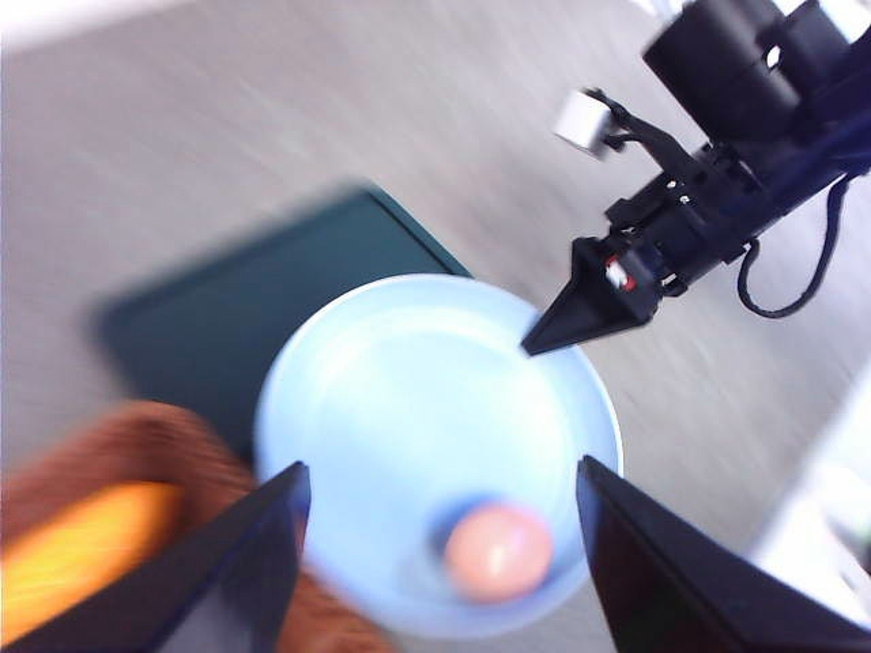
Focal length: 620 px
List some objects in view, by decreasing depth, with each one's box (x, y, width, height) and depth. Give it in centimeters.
1. dark green tray: [98, 188, 372, 272]; 46.0 cm
2. brown basket: [1, 401, 394, 252]; 36.5 cm
3. light blue plate: [256, 275, 366, 363]; 34.0 cm
4. orange object: [1, 482, 180, 163]; 31.7 cm
5. pink round object: [445, 503, 108, 100]; 28.7 cm

